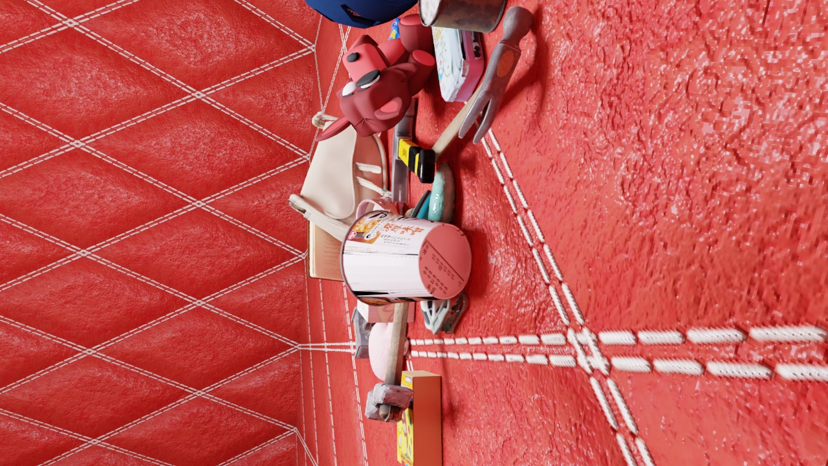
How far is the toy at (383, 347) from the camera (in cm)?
100.2
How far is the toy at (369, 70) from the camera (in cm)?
84.1
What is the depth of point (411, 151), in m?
0.828
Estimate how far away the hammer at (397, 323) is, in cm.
82.6
